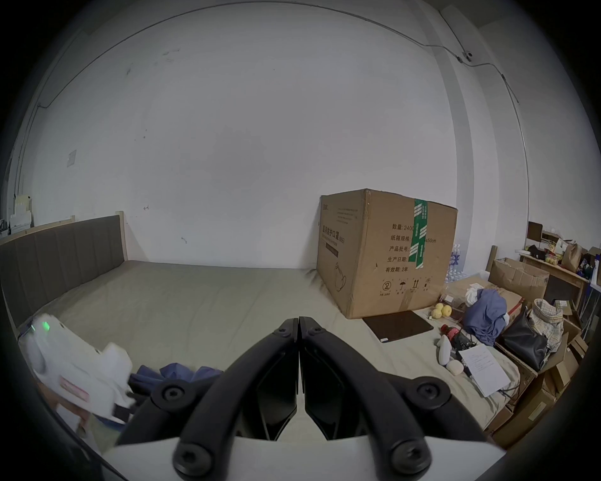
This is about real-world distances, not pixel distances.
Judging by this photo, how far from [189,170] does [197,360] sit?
3.569 ft

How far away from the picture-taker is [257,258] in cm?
116.7

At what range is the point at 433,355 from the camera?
1.309 ft

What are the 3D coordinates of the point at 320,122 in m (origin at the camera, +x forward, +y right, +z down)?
(1.047, 0.135, -0.798)

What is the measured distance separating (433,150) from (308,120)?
1164 mm

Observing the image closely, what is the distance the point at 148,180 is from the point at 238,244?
2.737ft

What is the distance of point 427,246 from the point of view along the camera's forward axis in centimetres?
63.6

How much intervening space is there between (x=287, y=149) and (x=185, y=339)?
1.122m

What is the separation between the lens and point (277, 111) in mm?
991

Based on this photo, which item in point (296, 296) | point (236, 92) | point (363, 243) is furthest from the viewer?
point (236, 92)

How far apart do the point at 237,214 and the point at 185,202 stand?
380mm

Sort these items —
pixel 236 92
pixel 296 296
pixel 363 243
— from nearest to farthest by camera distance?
pixel 363 243, pixel 296 296, pixel 236 92

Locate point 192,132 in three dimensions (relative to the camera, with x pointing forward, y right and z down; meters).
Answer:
(0.927, -0.721, -0.720)

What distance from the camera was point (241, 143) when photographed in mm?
1004

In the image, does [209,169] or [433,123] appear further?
[433,123]

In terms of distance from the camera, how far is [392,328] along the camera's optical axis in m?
0.572

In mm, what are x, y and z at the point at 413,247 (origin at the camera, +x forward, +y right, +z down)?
(625, 446, 28)

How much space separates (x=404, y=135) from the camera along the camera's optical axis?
3.740 feet

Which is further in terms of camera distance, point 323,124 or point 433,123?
point 433,123

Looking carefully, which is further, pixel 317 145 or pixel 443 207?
pixel 317 145

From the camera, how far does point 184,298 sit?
2.162 feet

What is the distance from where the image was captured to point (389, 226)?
0.594m

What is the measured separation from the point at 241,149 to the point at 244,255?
2.265 feet
